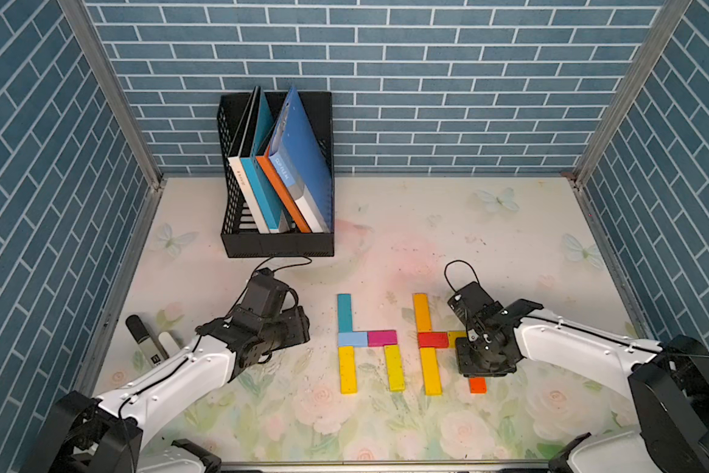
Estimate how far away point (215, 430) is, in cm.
82.7
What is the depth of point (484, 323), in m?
0.689
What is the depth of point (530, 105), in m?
1.100
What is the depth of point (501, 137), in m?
1.187
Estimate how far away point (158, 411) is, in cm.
48.1
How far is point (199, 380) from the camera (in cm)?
55.0
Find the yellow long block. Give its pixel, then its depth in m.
(347, 362), 0.898 m
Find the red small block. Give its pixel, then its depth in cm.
(425, 339), 93.7 cm
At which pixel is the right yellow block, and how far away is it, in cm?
(430, 367), 89.5 cm
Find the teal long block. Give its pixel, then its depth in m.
(345, 309), 0.981 m
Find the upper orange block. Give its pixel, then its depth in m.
(422, 308), 0.980 m
